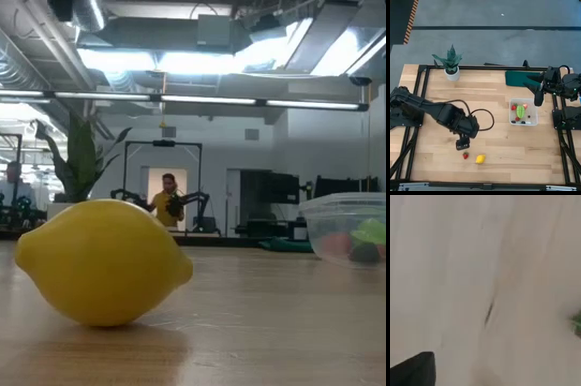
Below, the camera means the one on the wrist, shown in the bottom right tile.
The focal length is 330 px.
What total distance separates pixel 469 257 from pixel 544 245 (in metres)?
0.073

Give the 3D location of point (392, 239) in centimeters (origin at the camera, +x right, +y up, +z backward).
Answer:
(-8.5, 4.6, -30.7)

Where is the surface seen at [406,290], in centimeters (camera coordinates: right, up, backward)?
(-7.4, 0.0, -31.3)

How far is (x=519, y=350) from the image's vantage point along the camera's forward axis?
32.4cm

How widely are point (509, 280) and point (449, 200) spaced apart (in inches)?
3.66

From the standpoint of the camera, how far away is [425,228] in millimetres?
307

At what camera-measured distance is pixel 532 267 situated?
0.315 m

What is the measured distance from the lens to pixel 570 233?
31.2 centimetres

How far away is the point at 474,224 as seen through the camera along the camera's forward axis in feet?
1.011

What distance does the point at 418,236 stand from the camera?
1.010 ft

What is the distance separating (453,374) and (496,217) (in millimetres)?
158

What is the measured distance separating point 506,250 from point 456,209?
0.059 m

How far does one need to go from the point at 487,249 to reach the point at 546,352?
0.118m

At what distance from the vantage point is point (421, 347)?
31.9 cm

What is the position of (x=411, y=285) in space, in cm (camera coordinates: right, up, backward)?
(-6.9, 0.5, -31.2)

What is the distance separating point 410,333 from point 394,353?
2.6cm

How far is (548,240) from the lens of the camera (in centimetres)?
31.2

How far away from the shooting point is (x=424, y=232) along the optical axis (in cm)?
30.7
